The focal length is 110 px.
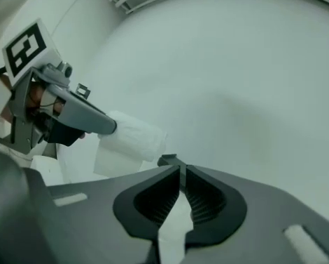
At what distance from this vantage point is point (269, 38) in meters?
0.178

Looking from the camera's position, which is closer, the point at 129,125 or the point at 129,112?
the point at 129,125

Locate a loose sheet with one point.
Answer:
(109,159)

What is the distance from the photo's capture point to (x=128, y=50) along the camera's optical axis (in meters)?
0.626

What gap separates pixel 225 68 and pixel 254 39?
0.200m

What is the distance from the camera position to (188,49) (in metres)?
0.351

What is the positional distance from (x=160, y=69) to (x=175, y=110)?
21.9 cm

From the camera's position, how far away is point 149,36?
21.23 inches

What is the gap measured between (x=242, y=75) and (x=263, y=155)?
0.237 meters

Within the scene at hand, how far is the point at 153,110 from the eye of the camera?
382mm

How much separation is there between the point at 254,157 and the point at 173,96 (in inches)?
11.84

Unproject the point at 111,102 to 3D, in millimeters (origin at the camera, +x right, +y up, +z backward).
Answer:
(-295, 154, -549)

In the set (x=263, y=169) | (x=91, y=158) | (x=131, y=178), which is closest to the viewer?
(x=131, y=178)

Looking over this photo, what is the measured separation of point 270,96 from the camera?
0.189 metres

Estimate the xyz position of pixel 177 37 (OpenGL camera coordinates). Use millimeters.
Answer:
(48, 470, -402)

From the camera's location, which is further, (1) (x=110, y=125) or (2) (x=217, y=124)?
(2) (x=217, y=124)

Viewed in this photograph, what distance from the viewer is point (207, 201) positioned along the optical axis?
0.073 metres

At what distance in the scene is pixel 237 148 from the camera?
227mm
